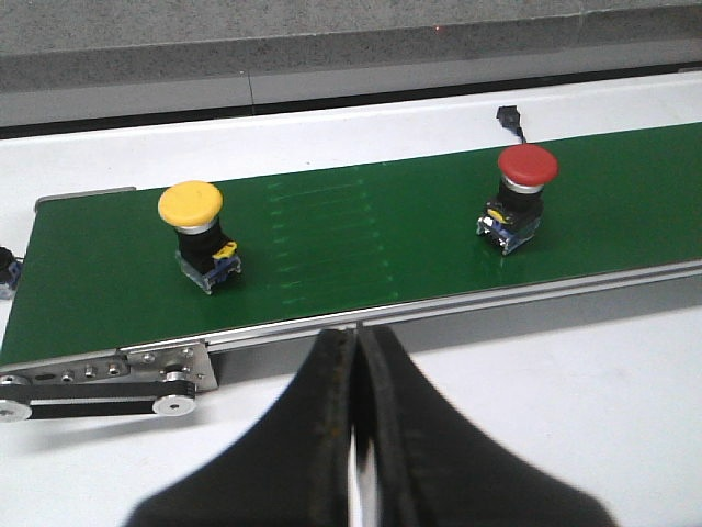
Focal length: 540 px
<question>After rotating the image a quarter turn to the right, would the yellow-capped button located at x=191, y=203 sit above or below the bright red button located at x=528, y=164?</question>
<answer>above</answer>
<question>Nudging the bright red button located at x=528, y=164 so it sits further from the image's vertical centre line means moving it which way, right or left?</question>
<answer>right</answer>
<question>If the yellow-capped button located at x=191, y=203 were slid straight up to the top edge of the photo, would it still be in the right half?</question>
<answer>no</answer>
